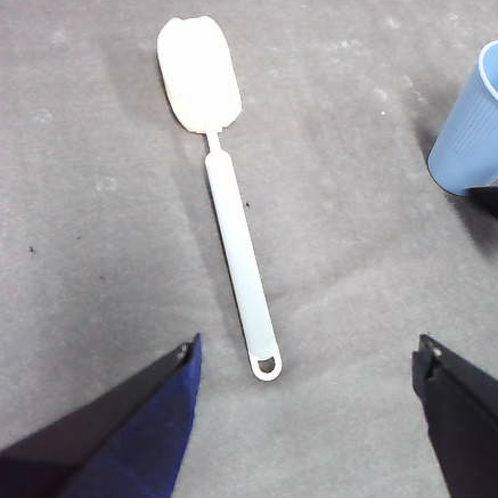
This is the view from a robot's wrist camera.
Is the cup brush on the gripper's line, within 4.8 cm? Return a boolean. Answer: False
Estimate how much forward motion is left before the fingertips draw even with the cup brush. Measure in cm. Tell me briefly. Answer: The cup brush is 21.8 cm ahead.
